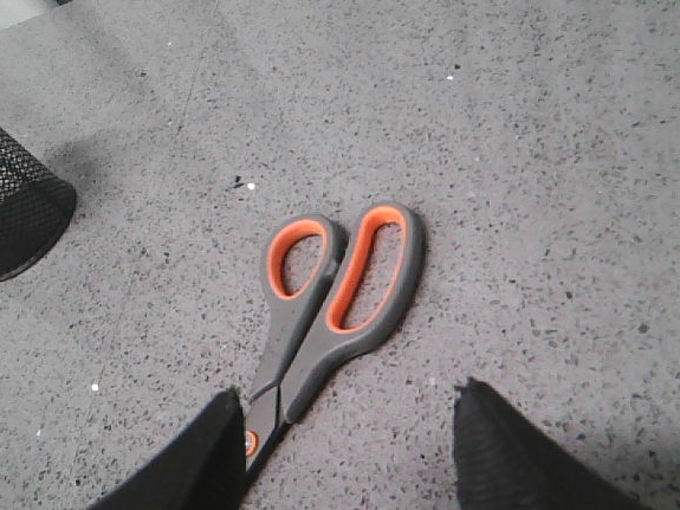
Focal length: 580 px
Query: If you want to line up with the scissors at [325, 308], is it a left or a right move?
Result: left
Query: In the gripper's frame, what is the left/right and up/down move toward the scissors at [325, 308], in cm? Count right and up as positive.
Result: [-1.0, -2.9]
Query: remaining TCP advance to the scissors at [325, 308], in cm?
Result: 12.3
